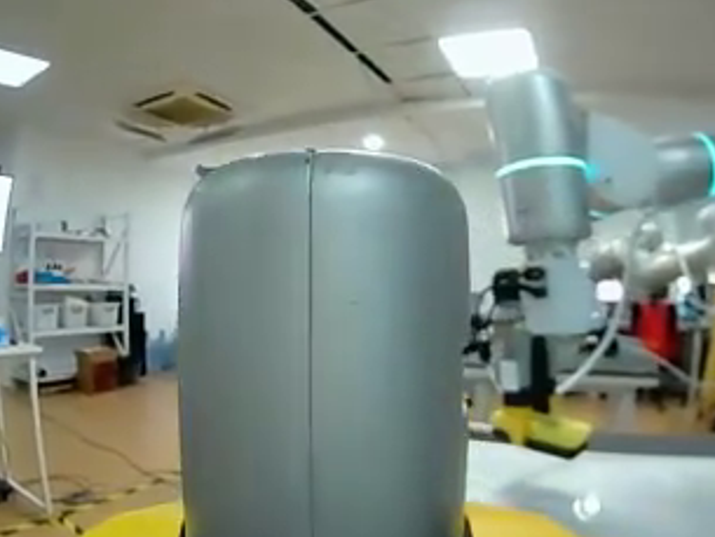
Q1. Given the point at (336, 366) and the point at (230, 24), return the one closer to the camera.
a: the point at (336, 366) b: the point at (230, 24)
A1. a

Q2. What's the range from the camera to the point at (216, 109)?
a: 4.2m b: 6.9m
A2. a

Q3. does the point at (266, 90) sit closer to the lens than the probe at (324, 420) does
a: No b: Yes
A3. a

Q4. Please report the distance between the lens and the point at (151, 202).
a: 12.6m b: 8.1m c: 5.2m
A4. c

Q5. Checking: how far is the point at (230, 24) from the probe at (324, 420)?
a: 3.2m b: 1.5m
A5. a

